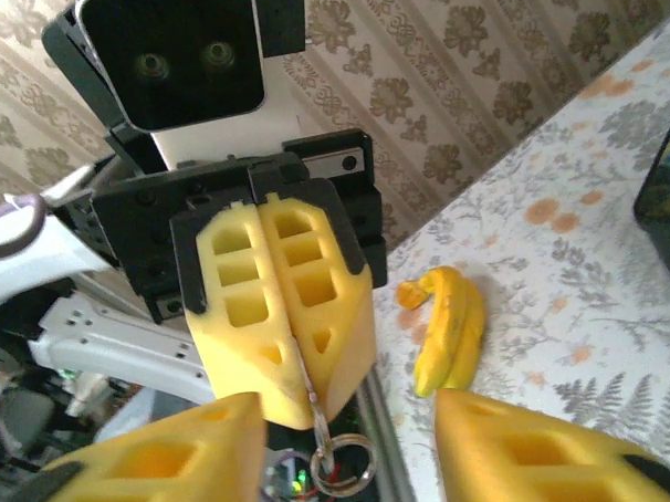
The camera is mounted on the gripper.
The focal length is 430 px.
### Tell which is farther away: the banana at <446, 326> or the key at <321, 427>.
The banana

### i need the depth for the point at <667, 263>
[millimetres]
331 millimetres

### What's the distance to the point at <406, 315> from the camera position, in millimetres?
556 millimetres

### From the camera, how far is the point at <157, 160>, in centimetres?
23.4 centimetres

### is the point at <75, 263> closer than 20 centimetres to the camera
Nope

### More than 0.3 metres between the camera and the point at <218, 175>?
Nope

